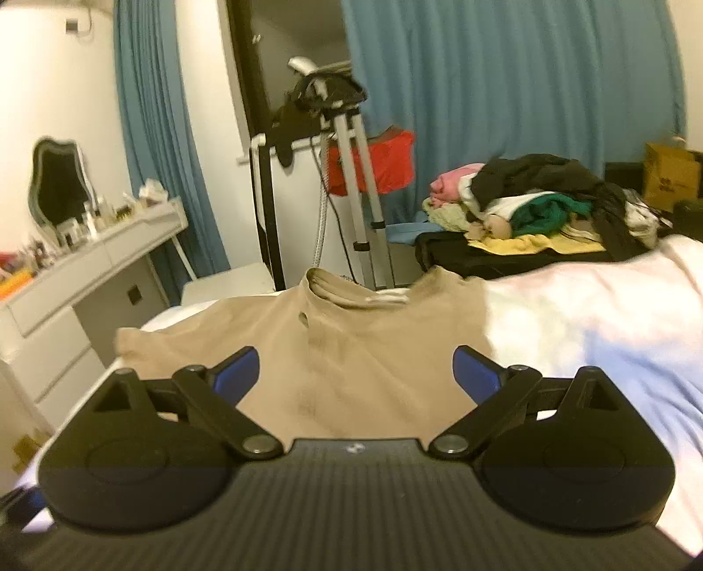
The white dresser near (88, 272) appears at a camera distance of 92 cm.
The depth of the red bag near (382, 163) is 104 cm.
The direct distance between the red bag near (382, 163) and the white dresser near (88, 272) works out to 116 cm.
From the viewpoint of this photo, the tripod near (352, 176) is 90 cm away.
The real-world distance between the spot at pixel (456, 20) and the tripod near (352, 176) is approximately 90 cm.
